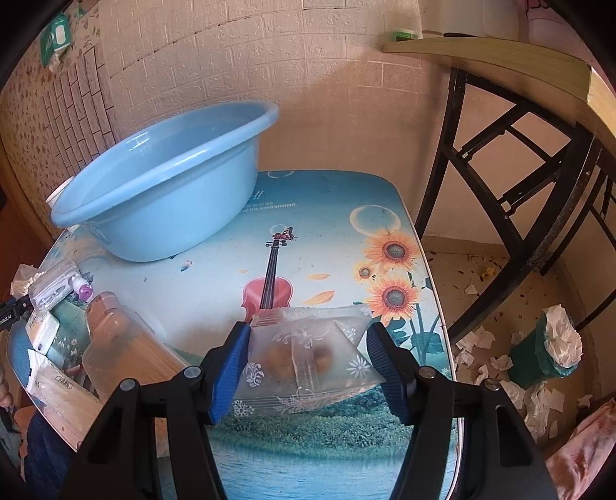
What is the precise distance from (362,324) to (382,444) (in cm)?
7.2

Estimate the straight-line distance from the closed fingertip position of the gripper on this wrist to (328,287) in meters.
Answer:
0.047

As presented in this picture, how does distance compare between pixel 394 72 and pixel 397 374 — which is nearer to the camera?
pixel 397 374

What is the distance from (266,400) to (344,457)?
0.192 feet

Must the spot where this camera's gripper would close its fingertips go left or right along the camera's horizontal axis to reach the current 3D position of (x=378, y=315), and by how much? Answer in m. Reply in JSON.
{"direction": "right", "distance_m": 0.046}

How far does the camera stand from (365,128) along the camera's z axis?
576mm

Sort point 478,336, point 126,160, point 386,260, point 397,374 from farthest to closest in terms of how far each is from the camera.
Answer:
point 478,336 > point 126,160 > point 386,260 > point 397,374

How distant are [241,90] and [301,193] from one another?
1.694 feet

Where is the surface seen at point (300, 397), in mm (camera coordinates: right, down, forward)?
(-3, 55, 87)

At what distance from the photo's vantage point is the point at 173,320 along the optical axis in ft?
0.502

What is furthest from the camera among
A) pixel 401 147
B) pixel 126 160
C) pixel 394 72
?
pixel 401 147

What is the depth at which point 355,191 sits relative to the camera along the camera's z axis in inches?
9.89

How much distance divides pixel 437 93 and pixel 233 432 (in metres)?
0.772

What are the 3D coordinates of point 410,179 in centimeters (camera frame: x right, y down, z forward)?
(33.1, -27.6, 68.1)

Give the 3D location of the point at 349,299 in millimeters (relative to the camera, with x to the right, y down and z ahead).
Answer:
(28, 24, 161)

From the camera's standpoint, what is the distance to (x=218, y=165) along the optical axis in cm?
15.1

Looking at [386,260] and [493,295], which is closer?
[386,260]

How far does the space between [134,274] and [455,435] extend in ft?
0.942

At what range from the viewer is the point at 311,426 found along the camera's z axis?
0.350 feet

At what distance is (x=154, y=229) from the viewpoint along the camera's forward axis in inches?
5.90

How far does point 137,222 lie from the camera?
0.135 metres

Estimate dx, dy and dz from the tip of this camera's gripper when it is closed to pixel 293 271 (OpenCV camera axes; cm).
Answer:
(-1.2, -3.1, 5.0)

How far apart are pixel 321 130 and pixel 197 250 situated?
56.3cm

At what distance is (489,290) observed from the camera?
30.9 cm

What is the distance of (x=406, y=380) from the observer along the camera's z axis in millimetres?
68

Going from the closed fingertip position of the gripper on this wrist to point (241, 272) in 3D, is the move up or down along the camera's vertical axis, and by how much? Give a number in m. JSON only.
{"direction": "up", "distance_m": 0.030}

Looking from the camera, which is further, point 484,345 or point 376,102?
point 484,345
